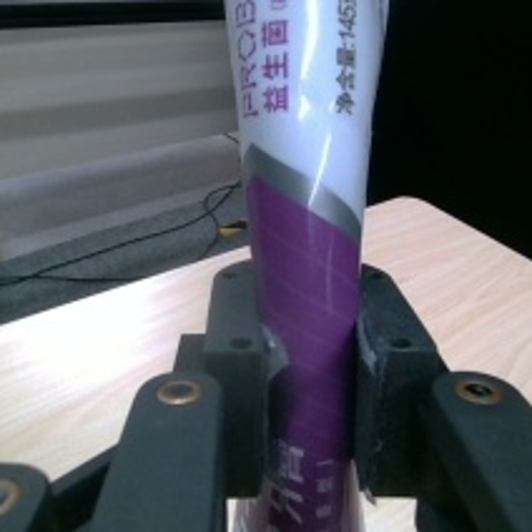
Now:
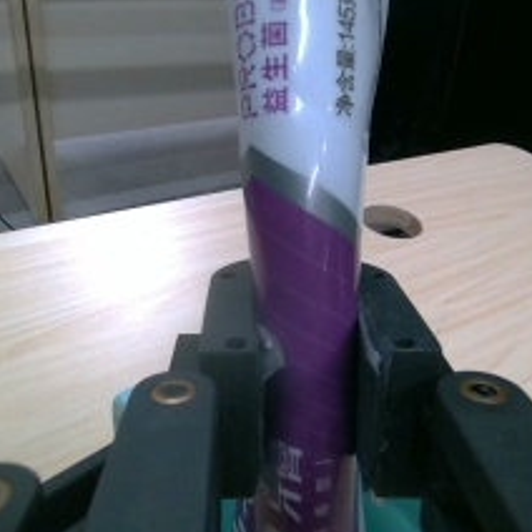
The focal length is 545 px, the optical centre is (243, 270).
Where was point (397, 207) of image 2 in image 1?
hidden
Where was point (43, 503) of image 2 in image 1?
on the gripper
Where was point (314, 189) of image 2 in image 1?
moved
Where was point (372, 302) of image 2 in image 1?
on the gripper
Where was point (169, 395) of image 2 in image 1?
on the gripper
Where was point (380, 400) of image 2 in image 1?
on the gripper
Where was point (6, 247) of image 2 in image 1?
out of view
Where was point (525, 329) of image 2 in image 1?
hidden
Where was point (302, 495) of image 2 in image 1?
moved
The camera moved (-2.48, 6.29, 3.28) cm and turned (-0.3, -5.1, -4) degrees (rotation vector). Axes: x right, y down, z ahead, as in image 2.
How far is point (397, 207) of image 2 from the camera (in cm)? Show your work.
Same point in image 1: hidden, so can't triangulate
Estimated depth ≈ 44.7 cm
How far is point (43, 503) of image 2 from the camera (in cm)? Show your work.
Same point in image 1: it moves with the camera, so can't triangulate
Estimated depth ≈ 6.0 cm
